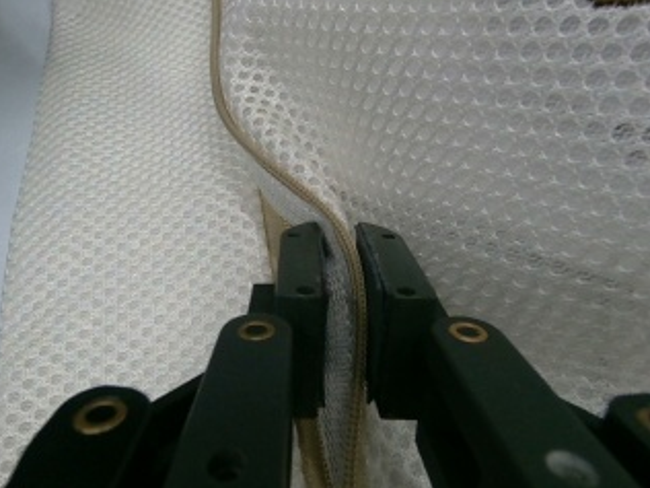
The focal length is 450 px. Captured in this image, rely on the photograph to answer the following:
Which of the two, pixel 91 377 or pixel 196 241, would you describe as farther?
pixel 196 241

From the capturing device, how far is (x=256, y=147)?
0.404 feet

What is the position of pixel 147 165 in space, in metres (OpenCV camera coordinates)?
(-0.060, -0.026, 0.147)

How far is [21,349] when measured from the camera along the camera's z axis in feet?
0.364

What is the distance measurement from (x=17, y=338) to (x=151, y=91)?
0.318ft

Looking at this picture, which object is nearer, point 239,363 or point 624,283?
point 239,363

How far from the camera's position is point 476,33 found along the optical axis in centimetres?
8.6

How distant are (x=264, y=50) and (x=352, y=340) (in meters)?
0.081

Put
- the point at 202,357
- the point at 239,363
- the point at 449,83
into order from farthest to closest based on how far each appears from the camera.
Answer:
the point at 202,357 > the point at 449,83 > the point at 239,363

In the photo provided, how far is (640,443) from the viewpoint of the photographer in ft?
0.171

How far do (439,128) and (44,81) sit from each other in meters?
0.161

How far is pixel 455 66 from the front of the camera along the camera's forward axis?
90 millimetres

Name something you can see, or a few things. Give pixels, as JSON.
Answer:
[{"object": "bag", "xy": [529, 153]}]

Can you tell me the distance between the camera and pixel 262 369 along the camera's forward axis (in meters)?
0.060

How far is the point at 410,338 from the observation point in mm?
75

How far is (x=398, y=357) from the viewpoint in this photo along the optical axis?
0.248 ft

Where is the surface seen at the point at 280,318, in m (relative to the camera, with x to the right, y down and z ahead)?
(-0.008, 0.013, 0.077)
